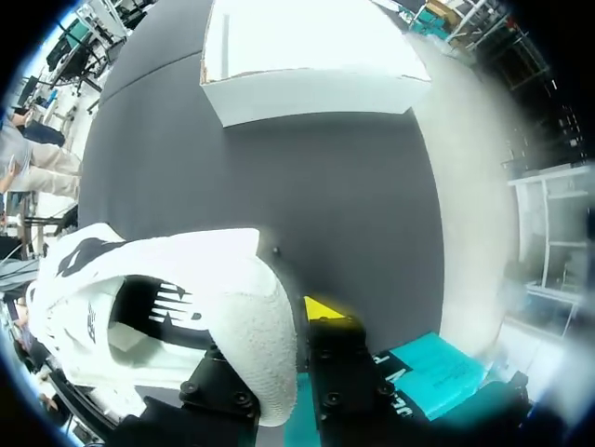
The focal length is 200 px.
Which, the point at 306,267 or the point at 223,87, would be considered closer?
the point at 223,87

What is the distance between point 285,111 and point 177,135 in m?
0.169

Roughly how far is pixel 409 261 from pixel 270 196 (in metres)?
0.222

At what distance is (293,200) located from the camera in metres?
0.247

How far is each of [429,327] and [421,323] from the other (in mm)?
29

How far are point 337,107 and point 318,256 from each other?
211mm

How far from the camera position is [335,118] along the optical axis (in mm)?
250

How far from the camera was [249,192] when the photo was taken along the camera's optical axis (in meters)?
0.245

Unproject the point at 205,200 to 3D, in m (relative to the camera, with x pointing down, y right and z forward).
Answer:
(-0.033, -0.114, 0.243)

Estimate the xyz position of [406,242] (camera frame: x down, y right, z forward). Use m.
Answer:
(0.025, 0.169, 0.252)

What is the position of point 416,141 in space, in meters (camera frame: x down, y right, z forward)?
(-0.140, 0.208, 0.255)

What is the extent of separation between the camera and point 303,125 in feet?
0.814

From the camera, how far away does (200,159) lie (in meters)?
0.243

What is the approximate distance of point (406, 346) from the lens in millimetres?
240

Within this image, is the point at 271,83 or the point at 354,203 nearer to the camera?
the point at 271,83

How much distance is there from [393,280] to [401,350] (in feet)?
0.419

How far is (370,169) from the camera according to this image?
251 mm

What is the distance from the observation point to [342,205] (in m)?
0.249

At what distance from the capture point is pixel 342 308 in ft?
0.816

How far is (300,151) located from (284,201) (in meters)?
0.071

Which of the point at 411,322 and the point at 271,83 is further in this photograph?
the point at 411,322
